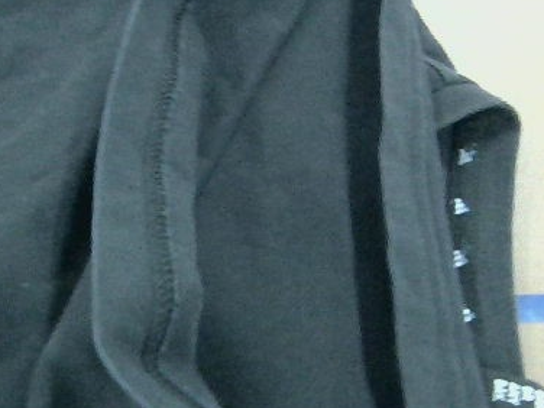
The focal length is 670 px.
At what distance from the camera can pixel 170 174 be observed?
224mm

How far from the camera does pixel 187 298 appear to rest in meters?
0.198

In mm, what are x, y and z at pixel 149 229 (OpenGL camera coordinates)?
(-38, -8, -209)

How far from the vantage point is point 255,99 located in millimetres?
249

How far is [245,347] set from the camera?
0.676 ft

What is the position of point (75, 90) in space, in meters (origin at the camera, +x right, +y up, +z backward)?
(-0.071, 0.041, -0.239)

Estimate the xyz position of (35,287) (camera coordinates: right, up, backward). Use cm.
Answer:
(-7.3, -2.6, -20.5)

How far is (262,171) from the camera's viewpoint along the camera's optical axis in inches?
9.25

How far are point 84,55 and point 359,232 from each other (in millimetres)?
120

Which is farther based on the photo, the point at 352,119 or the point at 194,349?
the point at 352,119

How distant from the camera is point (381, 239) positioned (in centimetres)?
22.2

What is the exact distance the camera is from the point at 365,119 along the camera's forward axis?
24.4cm

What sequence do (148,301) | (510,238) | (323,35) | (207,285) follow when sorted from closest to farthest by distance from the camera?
(148,301) < (207,285) < (510,238) < (323,35)

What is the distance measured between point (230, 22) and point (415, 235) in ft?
0.354

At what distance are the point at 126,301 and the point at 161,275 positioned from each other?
0.015 m

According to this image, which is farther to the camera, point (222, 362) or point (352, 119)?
point (352, 119)

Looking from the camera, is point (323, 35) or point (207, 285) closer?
point (207, 285)

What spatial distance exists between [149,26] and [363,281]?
0.121m

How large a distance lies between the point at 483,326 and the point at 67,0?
195mm

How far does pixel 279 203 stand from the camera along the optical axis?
23.0 centimetres

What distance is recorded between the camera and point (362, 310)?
0.705ft

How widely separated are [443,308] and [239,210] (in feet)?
0.242

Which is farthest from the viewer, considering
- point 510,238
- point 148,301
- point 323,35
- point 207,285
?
point 323,35
